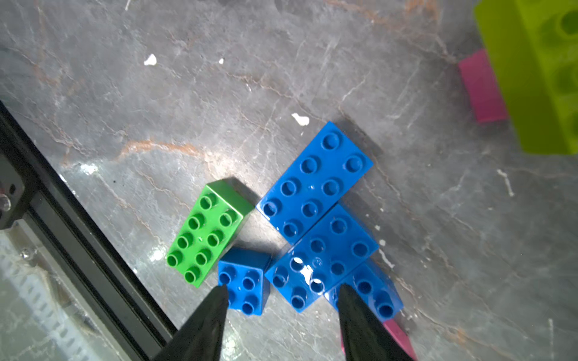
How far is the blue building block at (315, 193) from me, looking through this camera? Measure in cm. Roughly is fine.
11
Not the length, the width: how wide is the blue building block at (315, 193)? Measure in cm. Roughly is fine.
3
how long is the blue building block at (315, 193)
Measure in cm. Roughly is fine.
6
